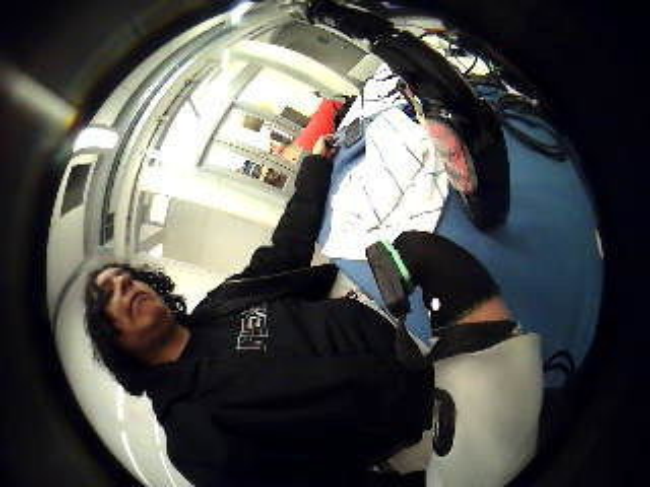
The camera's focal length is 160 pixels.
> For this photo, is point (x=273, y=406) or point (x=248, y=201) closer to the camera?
Point (x=273, y=406)
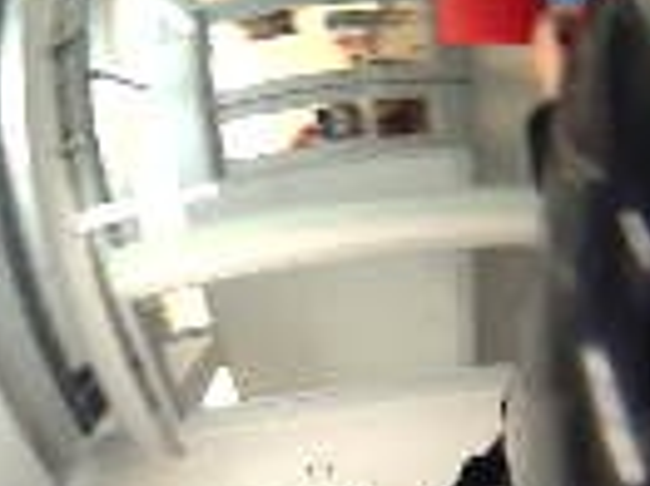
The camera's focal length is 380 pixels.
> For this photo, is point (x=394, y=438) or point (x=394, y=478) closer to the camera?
Point (x=394, y=478)
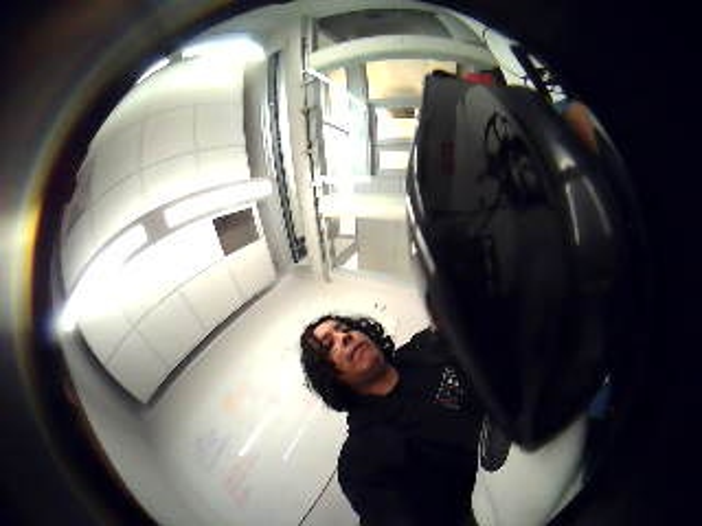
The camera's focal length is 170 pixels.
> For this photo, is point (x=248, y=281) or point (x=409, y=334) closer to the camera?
Point (x=409, y=334)
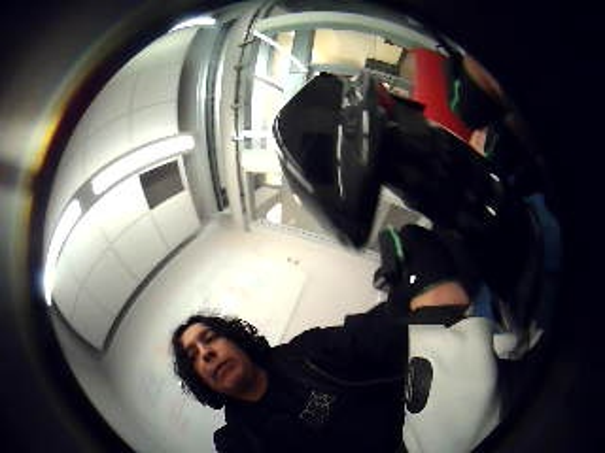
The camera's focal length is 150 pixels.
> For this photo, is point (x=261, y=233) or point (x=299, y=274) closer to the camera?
Point (x=299, y=274)
